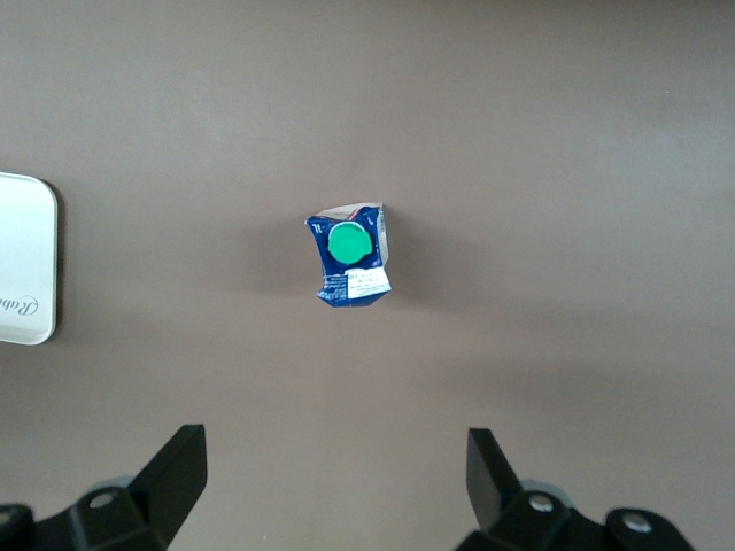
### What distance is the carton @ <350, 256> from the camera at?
approx. 35.4 cm

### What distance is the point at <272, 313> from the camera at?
approx. 57.4 cm

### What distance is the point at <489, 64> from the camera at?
approx. 50.9 cm

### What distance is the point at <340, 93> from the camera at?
approx. 52.1 cm

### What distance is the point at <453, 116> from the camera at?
approx. 52.1 cm

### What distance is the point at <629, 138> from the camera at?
approx. 51.6 cm

